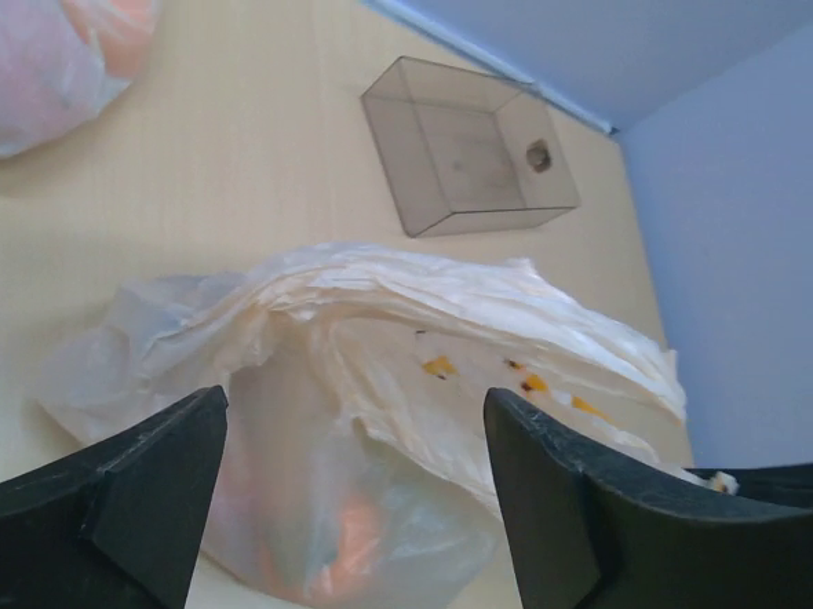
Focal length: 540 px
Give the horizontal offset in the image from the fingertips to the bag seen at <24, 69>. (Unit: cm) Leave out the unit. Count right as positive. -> -17
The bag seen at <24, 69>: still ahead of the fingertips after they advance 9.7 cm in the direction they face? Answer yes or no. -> Yes.
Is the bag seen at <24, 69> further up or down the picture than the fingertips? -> Up.
